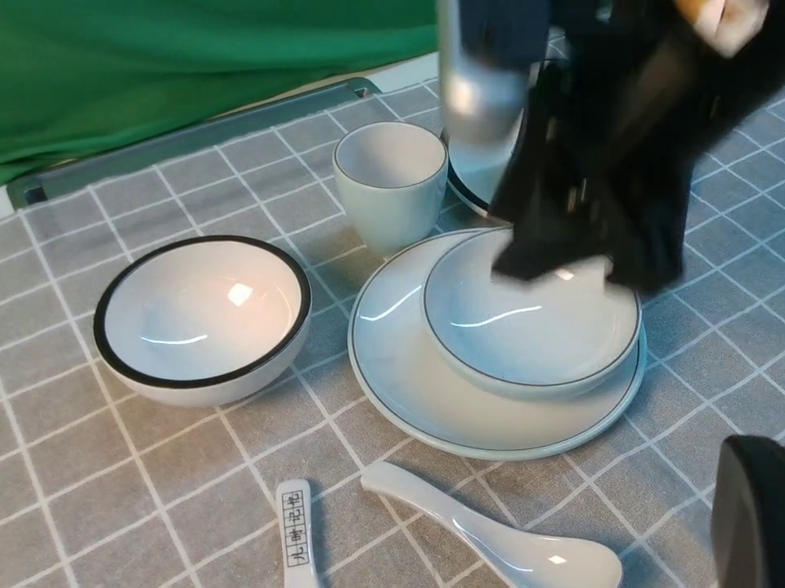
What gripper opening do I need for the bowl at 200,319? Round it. 11 centimeters
